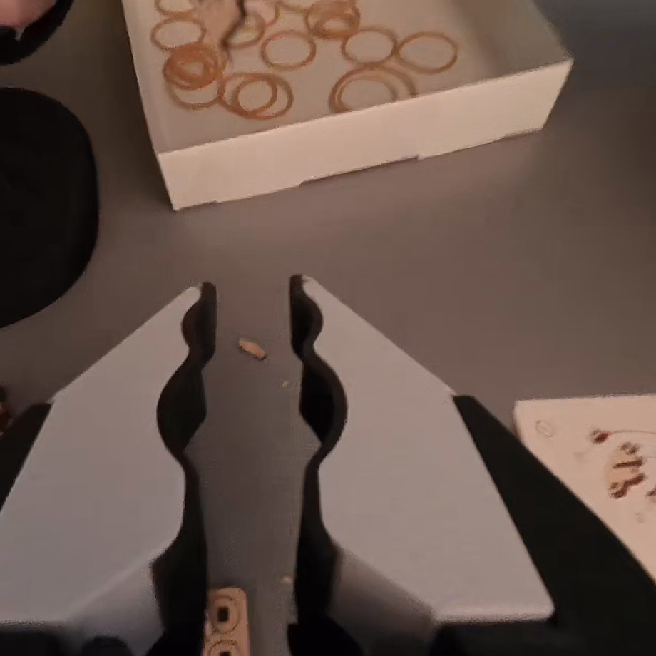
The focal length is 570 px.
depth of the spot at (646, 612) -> 69 mm, roughly.
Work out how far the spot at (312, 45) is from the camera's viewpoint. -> The camera is 292 mm from the spot at (312, 45).
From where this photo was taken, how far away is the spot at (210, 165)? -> That's 226 mm.
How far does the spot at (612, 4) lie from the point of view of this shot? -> Approximately 311 mm.
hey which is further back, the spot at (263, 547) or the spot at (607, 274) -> The spot at (607, 274) sits farther back.
